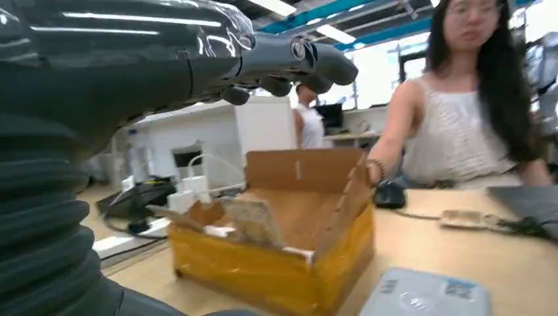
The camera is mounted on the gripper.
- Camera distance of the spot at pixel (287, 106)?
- 29.2 in
